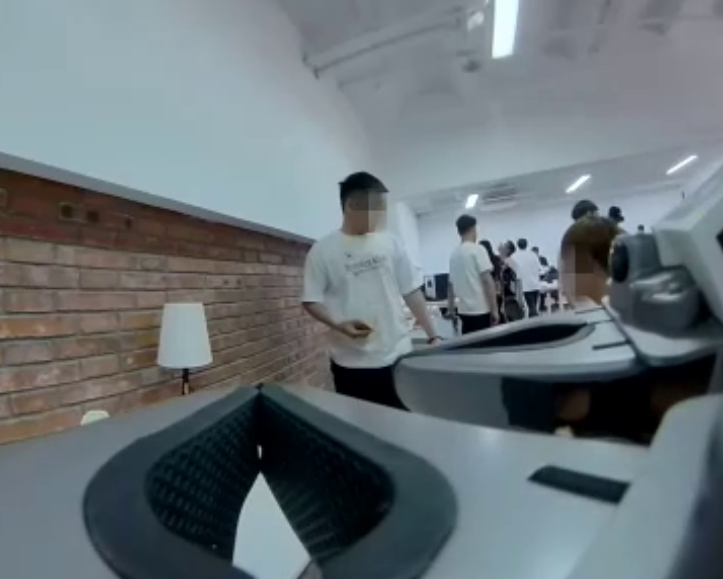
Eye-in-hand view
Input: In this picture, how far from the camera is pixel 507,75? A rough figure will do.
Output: 119 in
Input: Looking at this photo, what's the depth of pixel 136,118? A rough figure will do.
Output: 22 in
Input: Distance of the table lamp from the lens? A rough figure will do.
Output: 28 in
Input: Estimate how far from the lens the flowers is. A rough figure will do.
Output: I don't see any flowers in this image.
